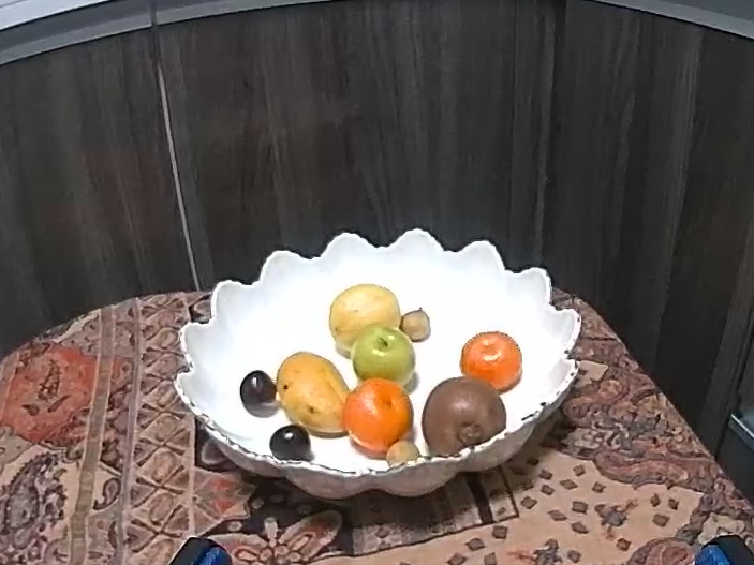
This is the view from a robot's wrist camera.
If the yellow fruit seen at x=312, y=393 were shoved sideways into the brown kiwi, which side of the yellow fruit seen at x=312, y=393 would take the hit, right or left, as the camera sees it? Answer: right
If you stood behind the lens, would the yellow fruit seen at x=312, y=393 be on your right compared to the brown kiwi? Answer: no
